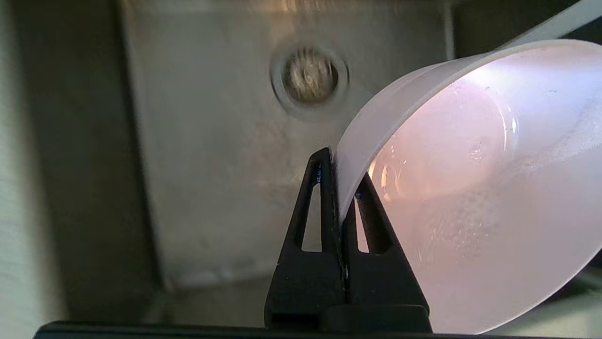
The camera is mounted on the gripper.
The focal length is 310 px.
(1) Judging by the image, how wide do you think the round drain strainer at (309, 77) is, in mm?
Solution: roughly 113 mm
